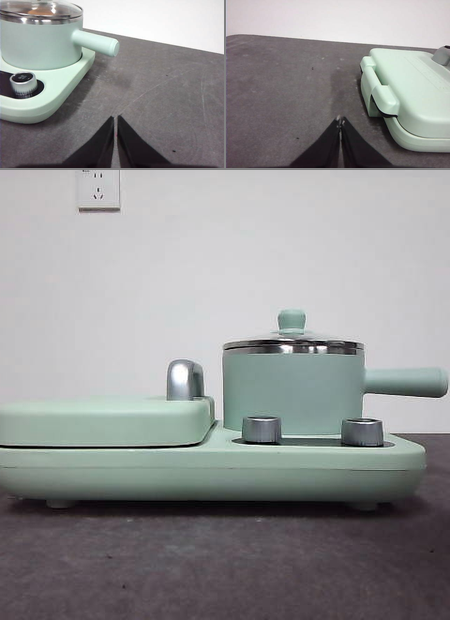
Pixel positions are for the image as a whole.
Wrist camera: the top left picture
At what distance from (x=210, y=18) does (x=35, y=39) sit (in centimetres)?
64.2

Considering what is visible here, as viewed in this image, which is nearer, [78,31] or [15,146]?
[15,146]

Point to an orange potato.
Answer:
(37,12)

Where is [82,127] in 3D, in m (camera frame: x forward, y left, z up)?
(0.260, 0.054, -0.072)

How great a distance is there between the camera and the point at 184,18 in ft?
2.08

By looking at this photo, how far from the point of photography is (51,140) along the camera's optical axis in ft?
0.76

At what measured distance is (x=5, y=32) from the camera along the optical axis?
0.809 ft

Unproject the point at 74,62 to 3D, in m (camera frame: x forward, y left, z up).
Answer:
(0.316, 0.081, 0.043)

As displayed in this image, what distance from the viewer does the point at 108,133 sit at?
0.09m

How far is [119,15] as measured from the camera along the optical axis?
67.4 cm

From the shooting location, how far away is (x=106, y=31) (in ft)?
2.36

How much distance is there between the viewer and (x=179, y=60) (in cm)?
55.2

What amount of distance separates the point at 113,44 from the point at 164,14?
48.0 centimetres

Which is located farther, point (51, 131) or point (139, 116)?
point (139, 116)

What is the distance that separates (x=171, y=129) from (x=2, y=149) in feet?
0.86

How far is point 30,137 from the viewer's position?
0.23m

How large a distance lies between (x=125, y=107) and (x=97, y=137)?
22.8cm

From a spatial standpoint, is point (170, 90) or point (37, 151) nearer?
point (37, 151)
